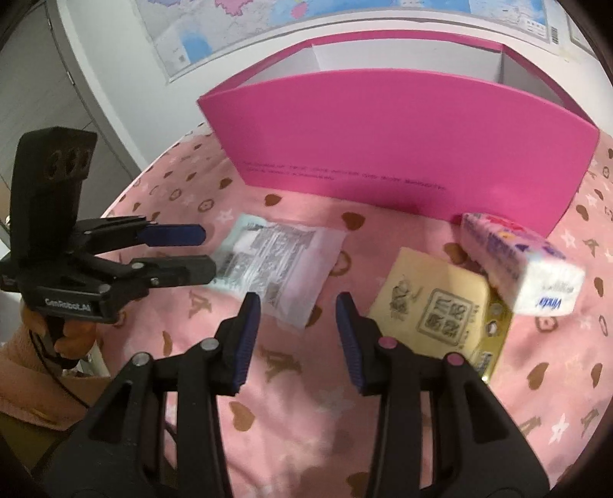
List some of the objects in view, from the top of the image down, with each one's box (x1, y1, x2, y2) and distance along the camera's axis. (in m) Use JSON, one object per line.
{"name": "pink box", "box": [198, 31, 599, 236], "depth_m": 0.095}
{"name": "clear plastic packet", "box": [207, 214, 346, 329], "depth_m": 0.153}
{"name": "yellow packet", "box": [369, 248, 512, 382], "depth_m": 0.092}

